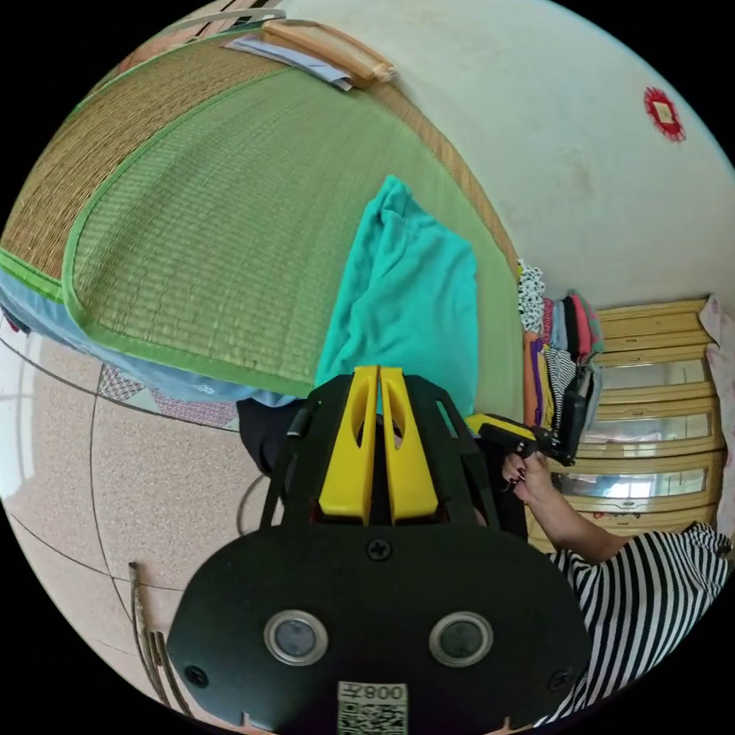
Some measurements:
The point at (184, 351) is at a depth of 156 millimeters.
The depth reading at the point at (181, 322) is 155 millimeters.
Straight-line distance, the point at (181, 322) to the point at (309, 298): 131 millimeters.
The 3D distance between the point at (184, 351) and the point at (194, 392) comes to 94 millimeters.
